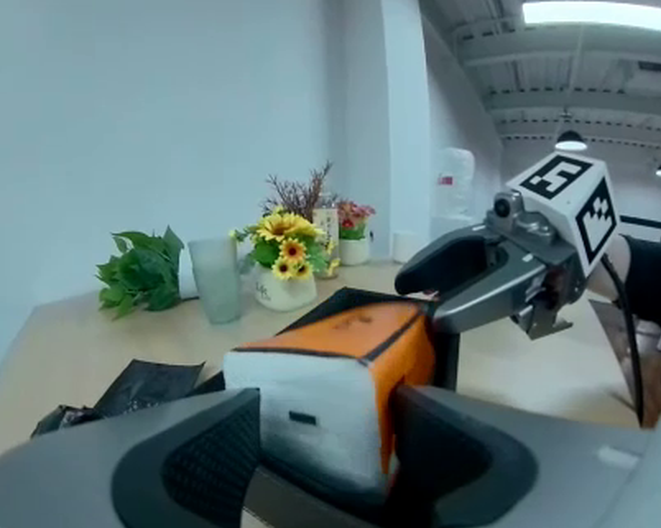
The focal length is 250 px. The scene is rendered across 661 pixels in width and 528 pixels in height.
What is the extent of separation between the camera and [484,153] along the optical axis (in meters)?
3.697

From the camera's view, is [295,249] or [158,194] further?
[158,194]

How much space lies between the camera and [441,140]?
229.1 cm

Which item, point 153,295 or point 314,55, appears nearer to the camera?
point 153,295

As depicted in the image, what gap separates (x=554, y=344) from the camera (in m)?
0.283

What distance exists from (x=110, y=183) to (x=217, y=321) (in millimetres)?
598

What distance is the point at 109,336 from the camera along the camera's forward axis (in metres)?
0.331

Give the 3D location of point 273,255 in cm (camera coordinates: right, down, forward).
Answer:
(-9.7, -1.4, 41.6)

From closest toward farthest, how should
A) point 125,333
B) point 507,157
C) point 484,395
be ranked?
point 484,395 → point 125,333 → point 507,157

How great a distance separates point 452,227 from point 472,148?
2.398 meters

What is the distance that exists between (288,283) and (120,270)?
330 millimetres

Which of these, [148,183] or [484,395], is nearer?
[484,395]

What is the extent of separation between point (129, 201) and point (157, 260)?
0.366 m

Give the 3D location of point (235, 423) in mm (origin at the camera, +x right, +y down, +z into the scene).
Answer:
(-31, 52, 69)

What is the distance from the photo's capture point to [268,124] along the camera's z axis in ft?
3.021

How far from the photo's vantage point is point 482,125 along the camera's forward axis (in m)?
3.483

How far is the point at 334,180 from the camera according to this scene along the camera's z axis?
123.2 cm

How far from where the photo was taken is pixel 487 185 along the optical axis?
4022 millimetres

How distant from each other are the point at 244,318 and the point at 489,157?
5.153 m

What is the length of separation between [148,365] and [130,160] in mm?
676

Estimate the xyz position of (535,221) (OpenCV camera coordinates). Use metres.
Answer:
(0.173, -0.037, 0.174)

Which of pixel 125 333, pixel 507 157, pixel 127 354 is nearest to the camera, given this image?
pixel 127 354

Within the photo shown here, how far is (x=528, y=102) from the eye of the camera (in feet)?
10.629
